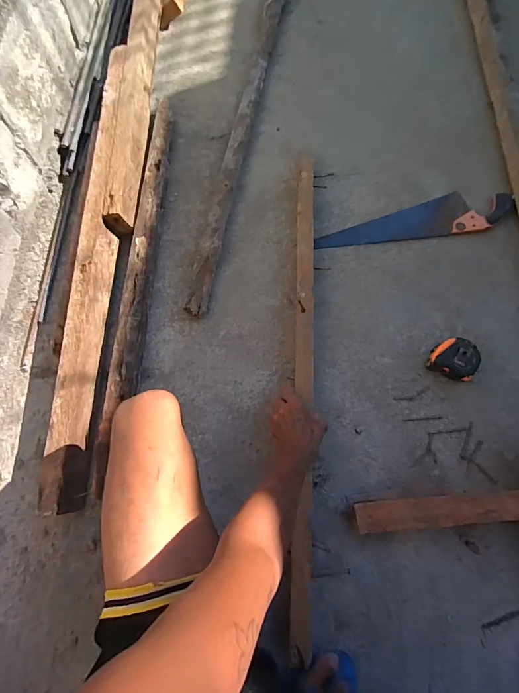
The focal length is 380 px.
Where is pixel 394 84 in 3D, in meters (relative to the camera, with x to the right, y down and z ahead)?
(0.351, -0.678, 0.977)

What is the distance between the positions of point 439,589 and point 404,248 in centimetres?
67.5

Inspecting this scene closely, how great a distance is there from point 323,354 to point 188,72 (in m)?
0.85

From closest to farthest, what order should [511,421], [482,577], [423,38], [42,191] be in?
[482,577] → [511,421] → [42,191] → [423,38]

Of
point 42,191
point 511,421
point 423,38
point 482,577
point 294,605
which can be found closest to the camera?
point 294,605

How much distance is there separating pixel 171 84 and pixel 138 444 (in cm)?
96.7

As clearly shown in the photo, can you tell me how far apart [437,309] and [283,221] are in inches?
15.43

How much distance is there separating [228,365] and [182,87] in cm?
77.6

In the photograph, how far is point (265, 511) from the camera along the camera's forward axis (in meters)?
0.41

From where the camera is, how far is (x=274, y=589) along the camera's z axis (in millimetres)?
348

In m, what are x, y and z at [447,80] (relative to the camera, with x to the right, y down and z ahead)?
(0.479, -0.678, 0.963)

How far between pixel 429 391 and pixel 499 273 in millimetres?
307

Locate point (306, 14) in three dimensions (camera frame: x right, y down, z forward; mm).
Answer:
(137, -958, 1089)

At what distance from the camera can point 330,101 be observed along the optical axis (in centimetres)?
98.7

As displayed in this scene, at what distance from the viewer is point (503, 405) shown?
2.461ft

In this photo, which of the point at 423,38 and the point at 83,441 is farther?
the point at 423,38

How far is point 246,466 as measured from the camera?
2.338 feet

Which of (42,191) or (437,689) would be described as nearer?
(437,689)

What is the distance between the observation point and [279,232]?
857 millimetres

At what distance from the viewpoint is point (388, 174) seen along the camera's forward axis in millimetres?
922

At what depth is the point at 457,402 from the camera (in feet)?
2.47

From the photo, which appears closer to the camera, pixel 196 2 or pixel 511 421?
pixel 511 421

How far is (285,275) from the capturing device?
82.2cm
